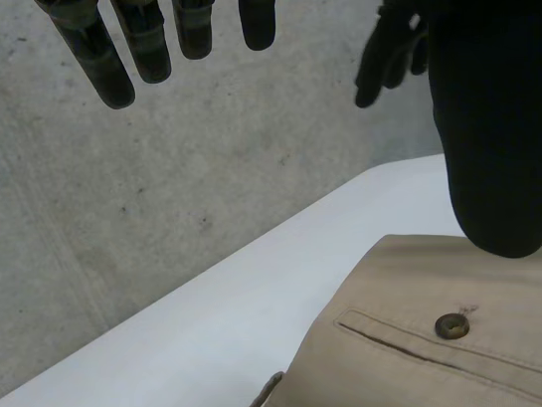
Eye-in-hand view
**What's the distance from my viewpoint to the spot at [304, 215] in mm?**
Depth: 741 mm.

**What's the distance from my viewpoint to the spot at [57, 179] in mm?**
Depth: 552 mm.

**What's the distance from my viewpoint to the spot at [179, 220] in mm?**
Depth: 649 mm.

